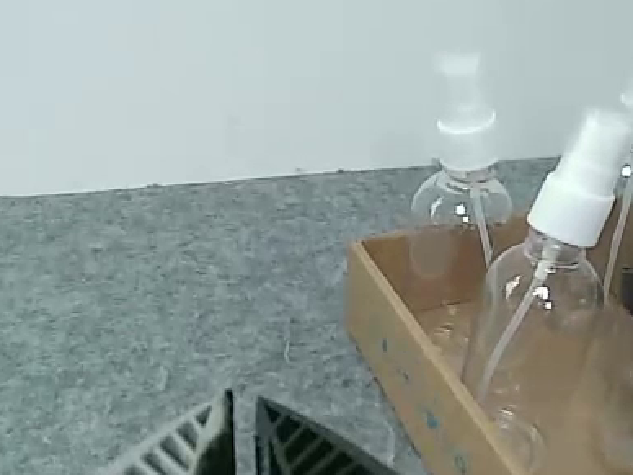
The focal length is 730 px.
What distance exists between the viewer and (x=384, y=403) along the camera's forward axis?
33.6 cm

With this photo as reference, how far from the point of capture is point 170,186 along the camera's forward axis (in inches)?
19.69

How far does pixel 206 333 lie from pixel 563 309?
18.3cm

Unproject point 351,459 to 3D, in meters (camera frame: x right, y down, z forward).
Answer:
(0.005, 0.033, 0.107)

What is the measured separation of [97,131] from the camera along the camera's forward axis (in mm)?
481

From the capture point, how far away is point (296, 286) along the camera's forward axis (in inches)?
16.02

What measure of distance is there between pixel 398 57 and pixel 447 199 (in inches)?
8.01

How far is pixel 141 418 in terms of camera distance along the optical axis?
32.3 cm

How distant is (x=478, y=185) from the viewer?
0.29 m

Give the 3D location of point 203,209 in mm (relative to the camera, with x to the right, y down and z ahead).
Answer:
(-73, -18, 474)

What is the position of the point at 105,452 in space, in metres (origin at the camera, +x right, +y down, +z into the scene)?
(-0.090, 0.091, 0.307)

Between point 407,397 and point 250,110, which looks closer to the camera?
point 407,397

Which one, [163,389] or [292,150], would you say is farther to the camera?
[292,150]

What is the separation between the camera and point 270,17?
46.1 cm

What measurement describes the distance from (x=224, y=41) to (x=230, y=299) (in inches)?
6.64

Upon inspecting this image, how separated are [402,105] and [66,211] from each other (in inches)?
9.12

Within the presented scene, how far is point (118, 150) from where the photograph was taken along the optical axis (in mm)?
489

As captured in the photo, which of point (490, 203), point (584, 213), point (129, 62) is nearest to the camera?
point (584, 213)

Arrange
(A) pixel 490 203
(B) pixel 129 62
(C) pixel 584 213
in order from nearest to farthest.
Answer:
(C) pixel 584 213 → (A) pixel 490 203 → (B) pixel 129 62

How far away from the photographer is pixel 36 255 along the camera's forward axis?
0.43 m

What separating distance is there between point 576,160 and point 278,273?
8.21 inches

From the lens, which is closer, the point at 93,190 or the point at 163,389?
the point at 163,389
